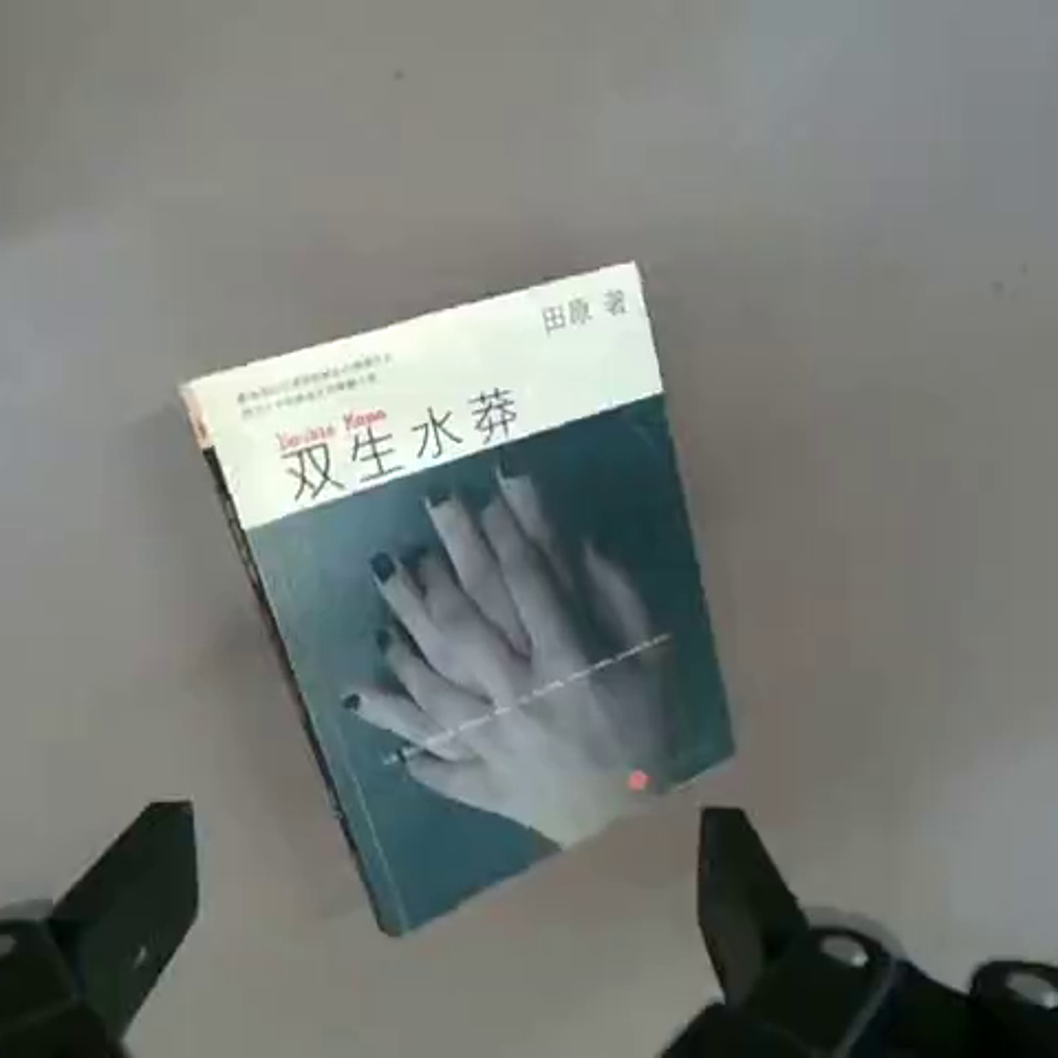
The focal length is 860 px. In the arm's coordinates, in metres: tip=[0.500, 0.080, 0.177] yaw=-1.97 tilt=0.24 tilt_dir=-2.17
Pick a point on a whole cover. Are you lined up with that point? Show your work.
Whole cover: pixel (466, 585)
Where the gripper would land: (381, 613)
Error right in the image ≈ 0.031 m
Error up in the image ≈ 0.007 m
Image right, in the arm's axes = (cos(yaw), sin(yaw)) = (cos(-1.97), sin(-1.97)) = (-0.389, -0.921)
Image up, in the arm's axes = (-sin(yaw), cos(yaw)) = (0.921, -0.389)
Move = error right × image right + error up × image up = 0.031 × (-0.389, -0.921) + 0.007 × (0.921, -0.389) = (-0.006, -0.031) m
Target = tip + move = (0.500, 0.080) + (-0.006, -0.031) = (0.494, 0.049) m
Length of the move = √((-0.006)² + (-0.031)²) = 0.032 m
Lined up (within 0.02 m)? 0.032 ≥ 0.02, so no
